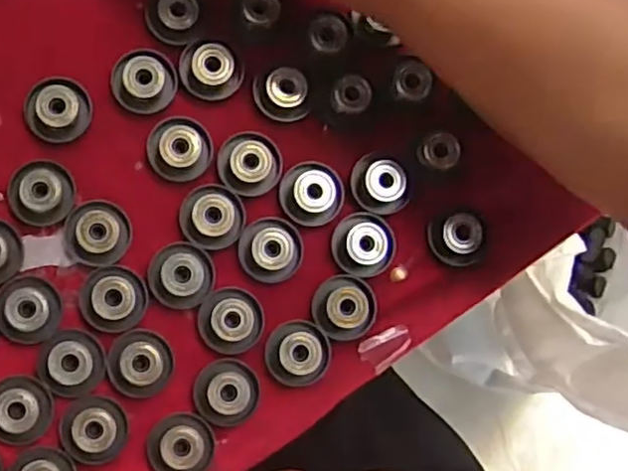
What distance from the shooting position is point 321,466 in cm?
41.4

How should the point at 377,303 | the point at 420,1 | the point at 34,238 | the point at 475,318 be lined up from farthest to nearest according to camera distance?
1. the point at 475,318
2. the point at 377,303
3. the point at 34,238
4. the point at 420,1

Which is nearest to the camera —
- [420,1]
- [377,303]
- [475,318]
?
[420,1]

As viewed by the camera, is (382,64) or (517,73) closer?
(517,73)

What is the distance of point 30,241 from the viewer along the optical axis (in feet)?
1.046

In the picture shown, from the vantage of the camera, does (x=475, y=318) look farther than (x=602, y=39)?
Yes

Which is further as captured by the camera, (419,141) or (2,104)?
(419,141)

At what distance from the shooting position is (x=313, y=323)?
34.3 cm

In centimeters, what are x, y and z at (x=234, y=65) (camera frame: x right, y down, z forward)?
(-4.2, -8.7, 34.4)

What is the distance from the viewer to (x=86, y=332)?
316mm

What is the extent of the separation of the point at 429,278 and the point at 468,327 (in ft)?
1.989

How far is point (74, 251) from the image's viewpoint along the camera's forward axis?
1.054 ft

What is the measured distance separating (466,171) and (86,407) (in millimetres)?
231

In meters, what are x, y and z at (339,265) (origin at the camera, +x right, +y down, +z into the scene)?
(0.012, 0.016, 0.352)

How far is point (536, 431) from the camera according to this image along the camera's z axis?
1.211m

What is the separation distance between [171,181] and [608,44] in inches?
7.94

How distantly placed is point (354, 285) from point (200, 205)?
89 mm

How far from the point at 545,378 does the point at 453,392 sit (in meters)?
0.502

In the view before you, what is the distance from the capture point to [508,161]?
14.61 inches

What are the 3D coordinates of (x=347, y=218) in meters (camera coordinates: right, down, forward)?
(0.016, -0.009, 0.356)

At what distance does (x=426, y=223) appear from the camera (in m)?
0.365

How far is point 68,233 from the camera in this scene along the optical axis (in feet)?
1.053

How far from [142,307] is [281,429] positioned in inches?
3.83
